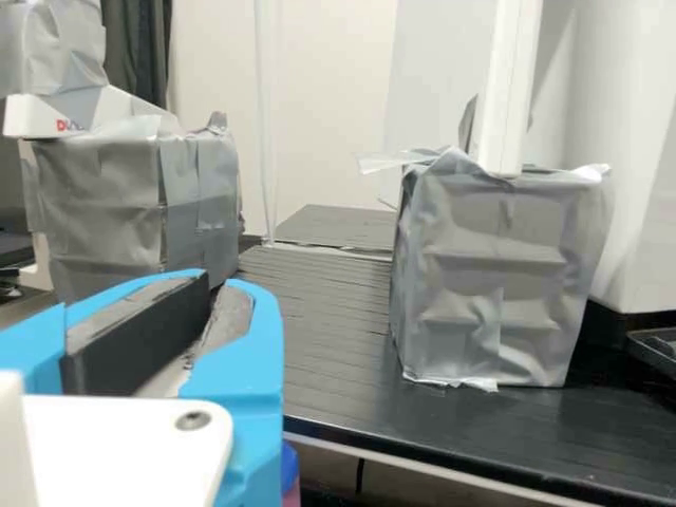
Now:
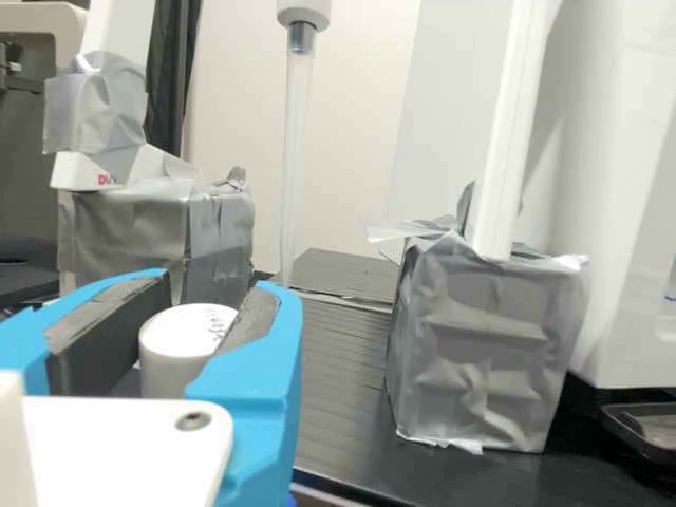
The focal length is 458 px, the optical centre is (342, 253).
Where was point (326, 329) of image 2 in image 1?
[326, 279]
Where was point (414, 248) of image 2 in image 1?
[412, 174]
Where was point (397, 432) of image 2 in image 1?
[404, 375]
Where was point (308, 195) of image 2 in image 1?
[303, 153]
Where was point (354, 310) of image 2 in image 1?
[355, 259]
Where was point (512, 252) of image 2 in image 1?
[523, 170]
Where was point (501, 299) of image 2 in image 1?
[512, 221]
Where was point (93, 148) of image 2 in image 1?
[46, 88]
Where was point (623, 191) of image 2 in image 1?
[647, 88]
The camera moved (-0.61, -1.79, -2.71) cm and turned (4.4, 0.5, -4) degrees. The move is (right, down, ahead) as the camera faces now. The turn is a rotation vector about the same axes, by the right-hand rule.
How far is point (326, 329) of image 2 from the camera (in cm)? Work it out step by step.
Match in image 1: (326, 279)
Lens distortion: small
With the camera's turn undone = (326, 279) rotated by (-4.4, -0.5, 4) degrees = (319, 313)
Disparity in y = 313 - 329 = -16 px
Pixels from centre = 313 - 253 = 60 px
Depth = (focal length * move down - pixels from centre * move ahead) / disparity = (458 * (-1.79) - 60 * (-2.71)) / (-16) = (-819.82 - (-162.6)) / (-16) = -657.22 / (-16) = 41.1 cm
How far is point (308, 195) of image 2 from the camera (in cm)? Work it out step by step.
Match in image 1: (303, 153)
Lens distortion: small
With the camera's turn undone = (303, 153) rotated by (-4.4, -0.5, 4) degrees = (305, 187)
Disparity in y = 187 - 195 = -8 px, too small to triangulate
Depth by eye ≈ 118.5 cm
